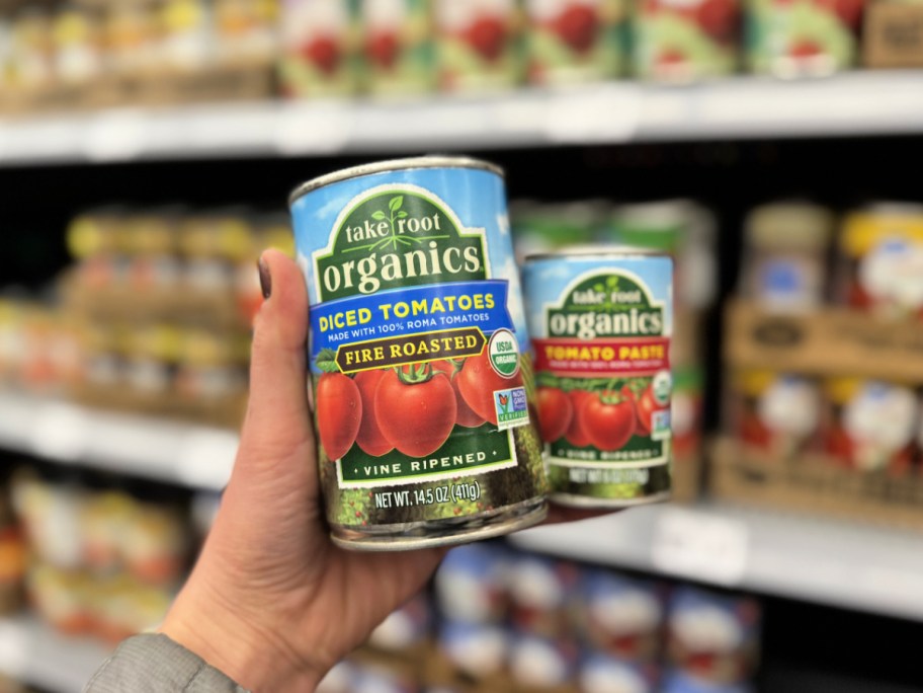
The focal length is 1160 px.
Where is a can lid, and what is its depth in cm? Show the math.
Position in the image: (394, 167)
Edge pixels: (288, 196), (497, 165)
Apparent span = sqrt((497 - 288)^2 + (196 - 165)^2) = 211 px
Physical span ≈ 6.8 cm
Distance from the camera = focal length * physical span / apparent span = 1160 * 6.8 / 211 = 37.4 cm
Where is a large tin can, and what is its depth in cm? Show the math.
Position in the image: (419, 355)
Edge pixels: (395, 163), (440, 543)
Apparent span = sqrt((440 - 395)^2 + (543 - 163)^2) = 383 px
Physical span ≈ 12.3 cm
Distance from the camera = focal length * physical span / apparent span = 1160 * 12.3 / 383 = 37.3 cm
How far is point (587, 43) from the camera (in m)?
0.541
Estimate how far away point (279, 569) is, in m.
0.439
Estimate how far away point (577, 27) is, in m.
0.539
